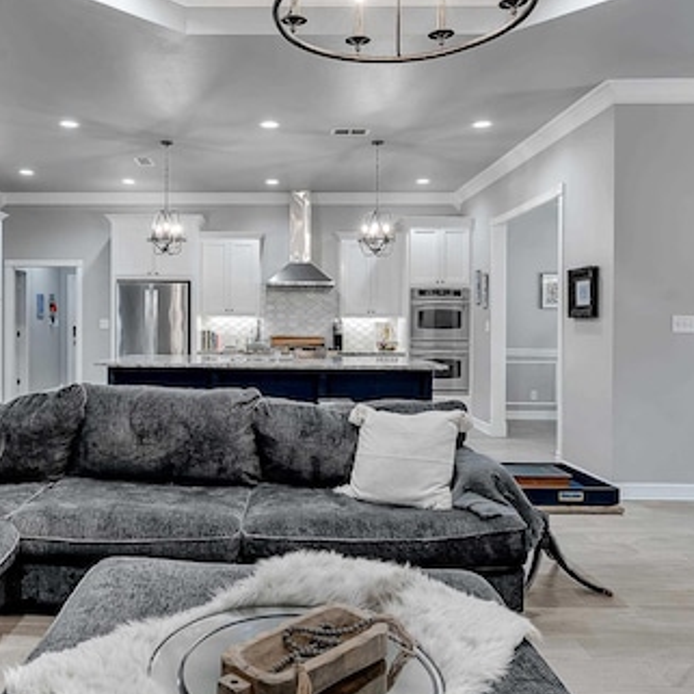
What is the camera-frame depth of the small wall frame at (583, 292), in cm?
507.8
